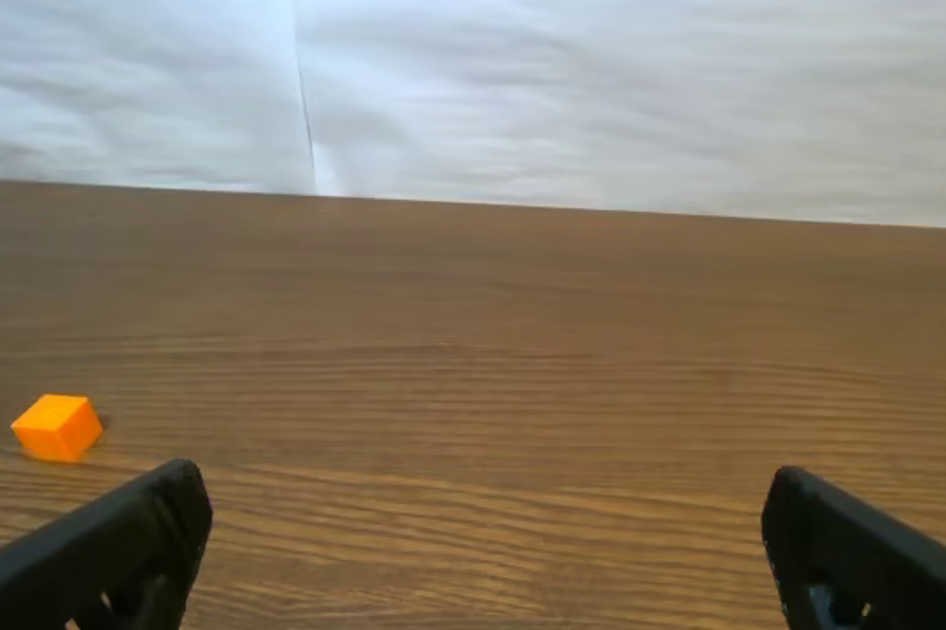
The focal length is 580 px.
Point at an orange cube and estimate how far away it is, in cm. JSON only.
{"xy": [56, 426], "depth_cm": 31.2}
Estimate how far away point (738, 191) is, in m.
0.602
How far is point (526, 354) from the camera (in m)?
0.412
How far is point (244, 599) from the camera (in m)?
0.257
